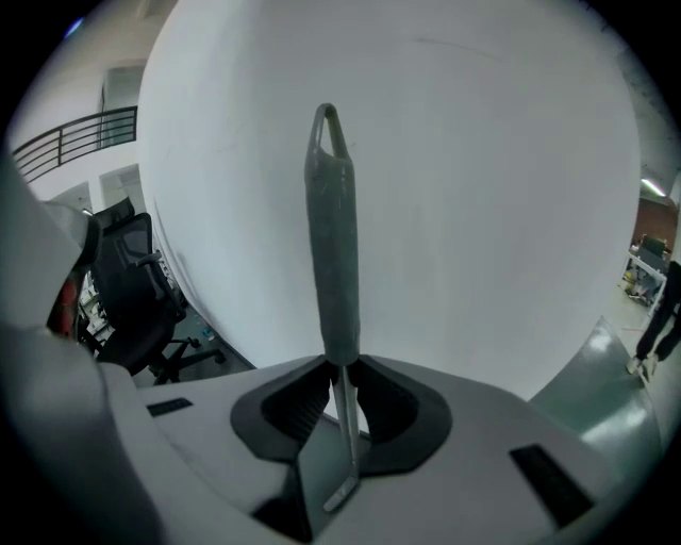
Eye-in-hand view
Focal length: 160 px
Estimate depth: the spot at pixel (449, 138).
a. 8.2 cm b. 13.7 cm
a.
